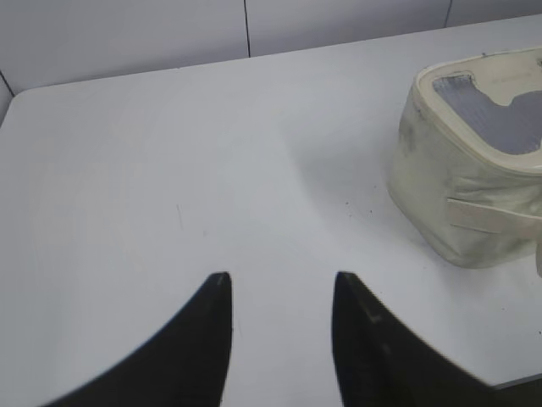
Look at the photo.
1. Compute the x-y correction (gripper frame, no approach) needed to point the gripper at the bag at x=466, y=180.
15.6 centimeters right; 4.0 centimeters down
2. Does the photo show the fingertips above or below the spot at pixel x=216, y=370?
above
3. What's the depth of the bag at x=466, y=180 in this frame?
approximately 34.4 centimeters
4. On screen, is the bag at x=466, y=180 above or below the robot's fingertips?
above
